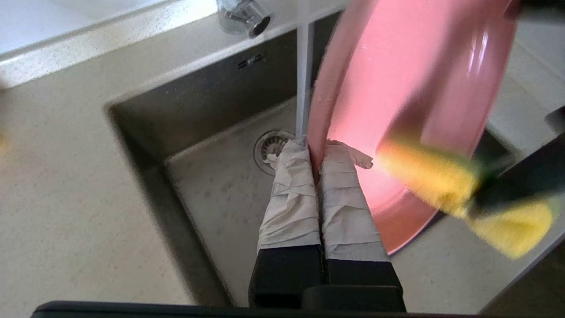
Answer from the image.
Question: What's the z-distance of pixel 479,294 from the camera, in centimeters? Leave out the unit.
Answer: 33.6

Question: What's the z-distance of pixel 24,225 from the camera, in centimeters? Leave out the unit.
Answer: 33.7

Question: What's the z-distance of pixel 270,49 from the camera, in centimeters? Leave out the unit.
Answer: 53.0

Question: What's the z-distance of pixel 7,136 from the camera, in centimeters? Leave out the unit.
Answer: 38.2

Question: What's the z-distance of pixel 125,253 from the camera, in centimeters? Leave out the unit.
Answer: 33.5

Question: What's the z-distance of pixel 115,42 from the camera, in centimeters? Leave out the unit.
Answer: 45.0

